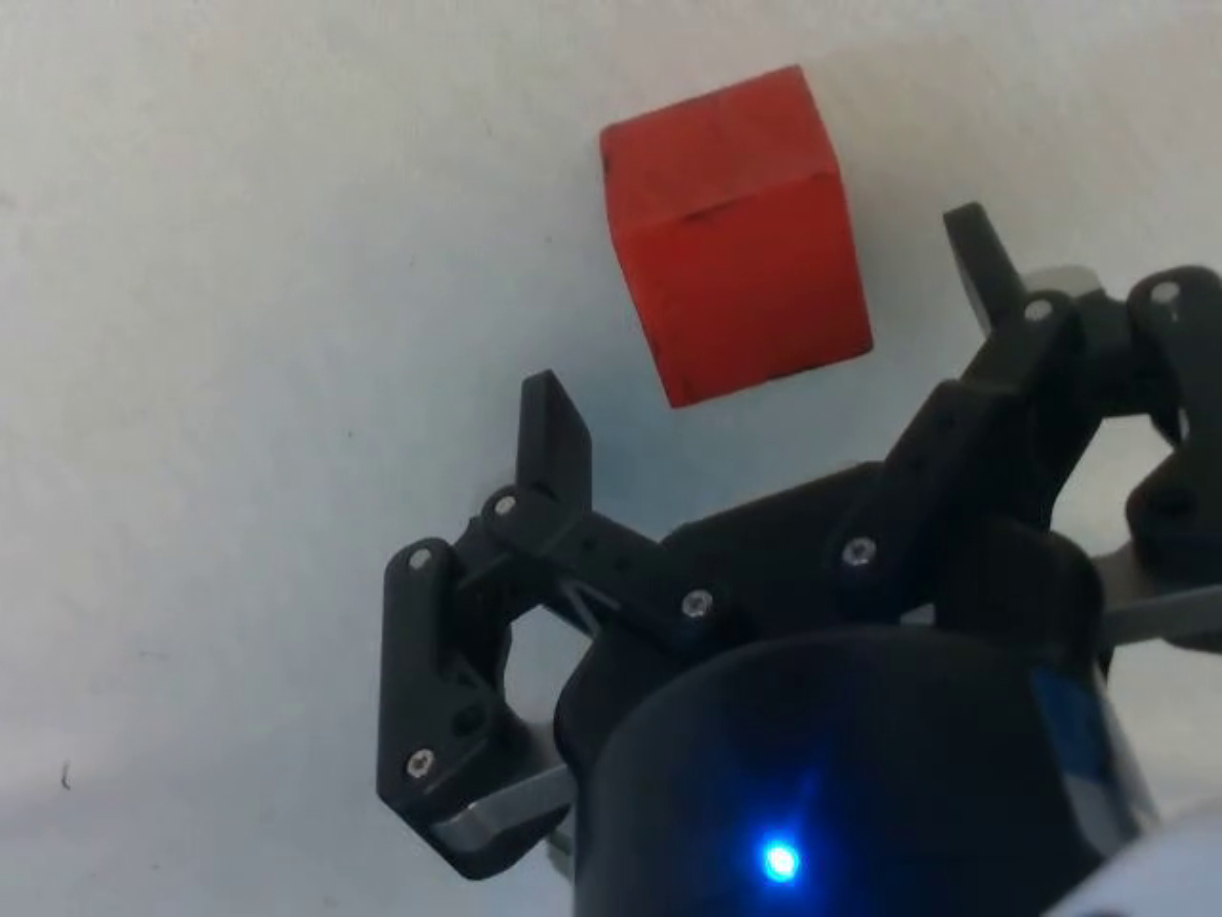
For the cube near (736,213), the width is 0.05 meters.
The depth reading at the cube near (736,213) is 0.24 meters.
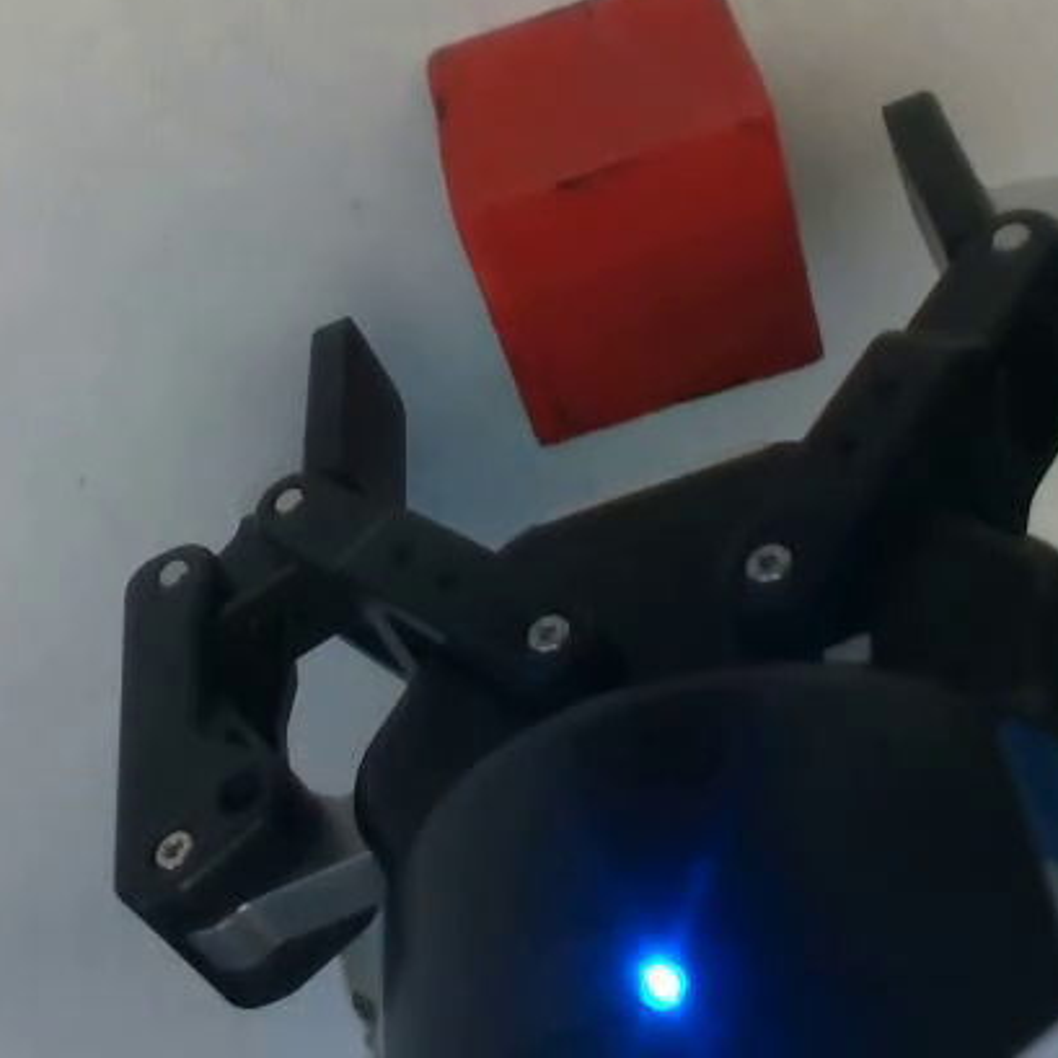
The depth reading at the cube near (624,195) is 0.23 meters.
